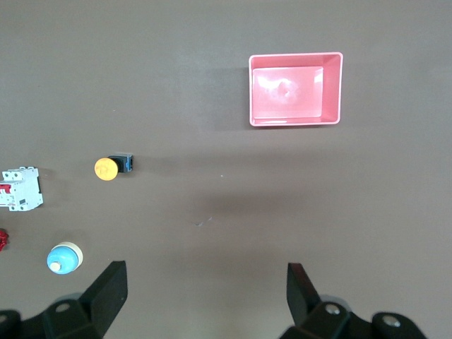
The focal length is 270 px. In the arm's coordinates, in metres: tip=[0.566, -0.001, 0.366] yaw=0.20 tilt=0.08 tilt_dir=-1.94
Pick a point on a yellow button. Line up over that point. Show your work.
Yellow button: at (106, 167)
Going straight down, the gripper lands at: (228, 166)
Offset right in the image ≈ -0.201 m
Offset up in the image ≈ 0.014 m
Image right, in the arm's axes = (cos(yaw), sin(yaw)) = (cos(0.20), sin(0.20)) = (0.980, 0.199)
Image up, in the arm's axes = (-sin(yaw), cos(yaw)) = (-0.199, 0.980)
Move = offset right * image right + offset up * image up = -0.201 * (0.980, 0.199) + 0.014 * (-0.199, 0.980) = (-0.200, -0.026) m
New position = tip + move = (0.566, -0.001) + (-0.200, -0.026) = (0.366, -0.027) m
Length of the move = sqrt((-0.200)^2 + (-0.026)^2) = 0.202 m
Lined up already (within 0.02 m)? 0.202 >= 0.02, so no
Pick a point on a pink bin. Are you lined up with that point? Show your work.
Pink bin: at (294, 87)
Going straight down, the gripper lands at: (228, 166)
Offset right in the image ≈ 0.122 m
Offset up in the image ≈ 0.145 m
Image right, in the arm's axes = (cos(yaw), sin(yaw)) = (cos(0.20), sin(0.20)) = (0.980, 0.199)
Image up, in the arm's axes = (-sin(yaw), cos(yaw)) = (-0.199, 0.980)
Move = offset right * image right + offset up * image up = 0.122 * (0.980, 0.199) + 0.145 * (-0.199, 0.980) = (0.091, 0.166) m
New position = tip + move = (0.566, -0.001) + (0.091, 0.166) = (0.657, 0.165) m
Length of the move = sqrt(0.091^2 + 0.166^2) = 0.189 m
Lined up (within 0.02 m)? 0.189 >= 0.02, so no
